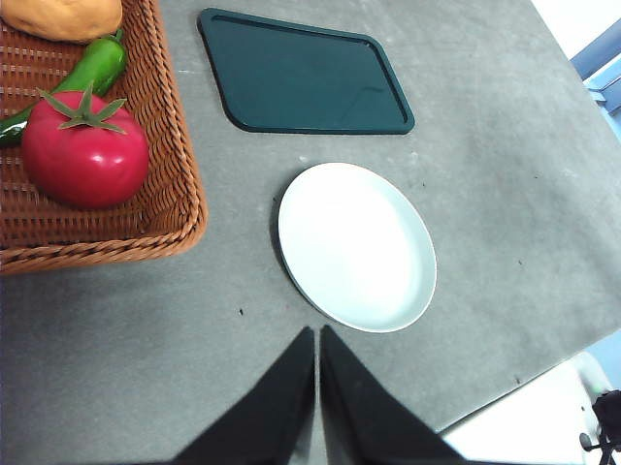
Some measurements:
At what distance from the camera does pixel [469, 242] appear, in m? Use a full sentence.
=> In this image, the depth of pixel [469, 242] is roughly 0.547m.
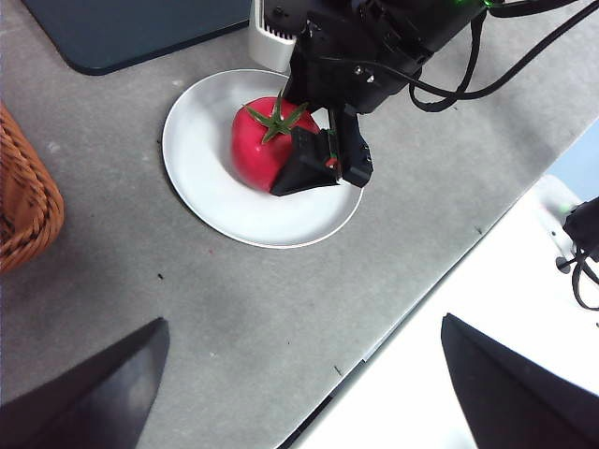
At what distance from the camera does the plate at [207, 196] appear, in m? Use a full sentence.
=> In this image, the depth of the plate at [207, 196] is roughly 0.358m.
